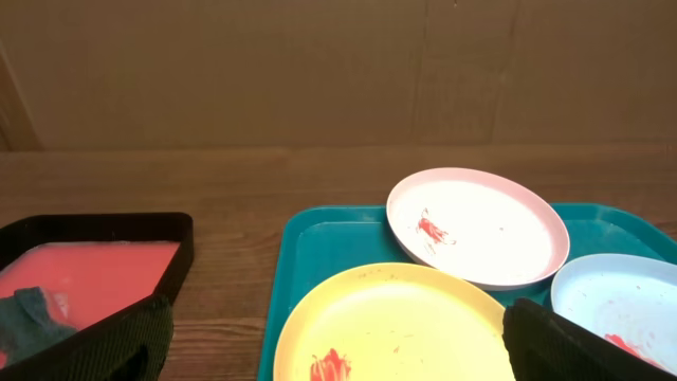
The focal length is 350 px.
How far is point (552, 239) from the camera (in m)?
0.35
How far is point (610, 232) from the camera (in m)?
0.39
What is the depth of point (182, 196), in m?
0.47
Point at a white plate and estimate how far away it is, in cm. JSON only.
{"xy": [615, 289], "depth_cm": 31.1}
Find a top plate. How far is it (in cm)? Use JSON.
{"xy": [476, 227], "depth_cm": 38.7}
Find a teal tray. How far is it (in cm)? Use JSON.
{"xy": [336, 238], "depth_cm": 38.2}
